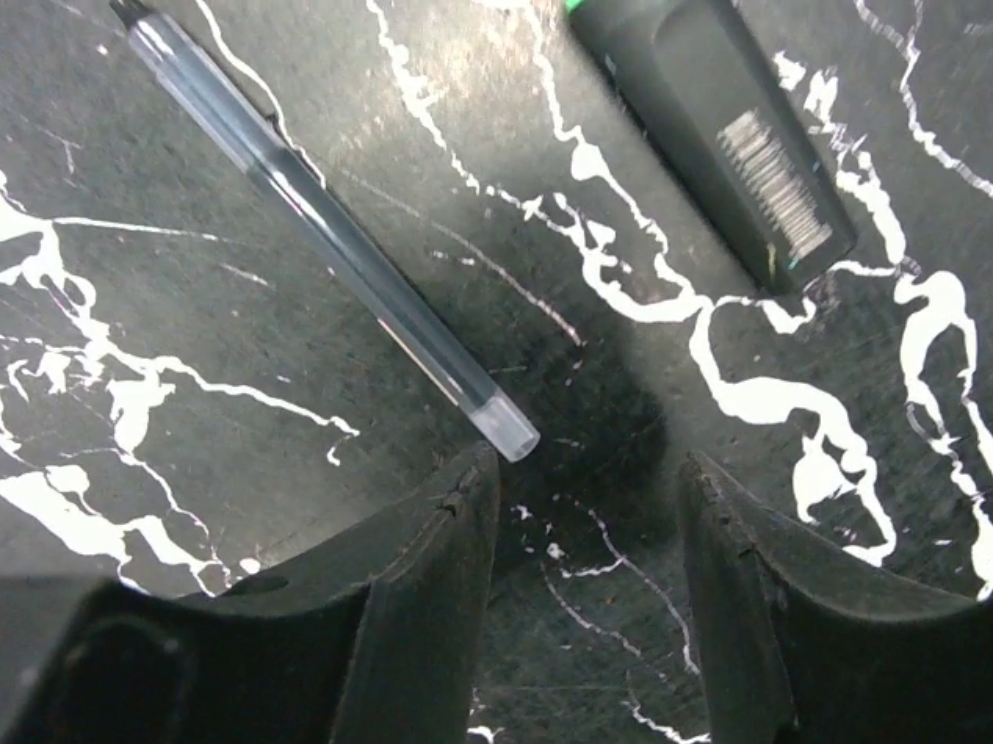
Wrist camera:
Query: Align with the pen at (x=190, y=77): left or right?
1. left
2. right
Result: 1
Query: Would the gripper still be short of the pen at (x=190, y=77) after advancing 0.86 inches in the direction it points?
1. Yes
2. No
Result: 1
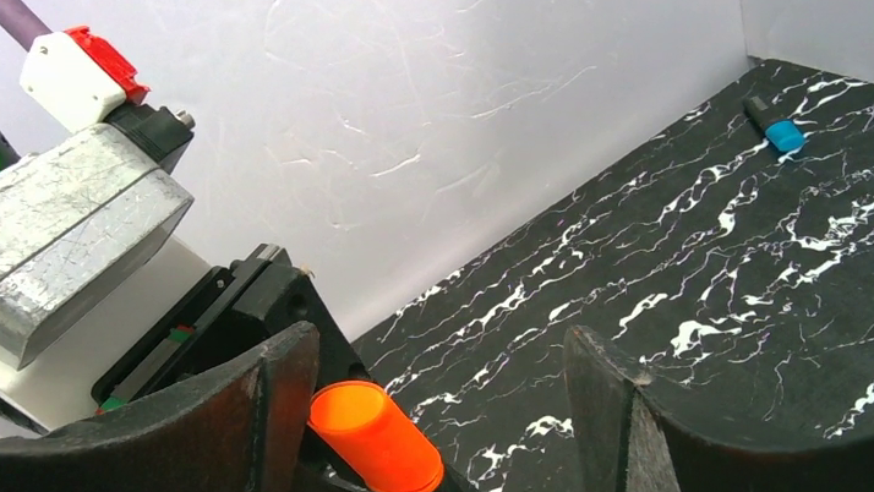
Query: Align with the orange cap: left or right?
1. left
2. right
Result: 1
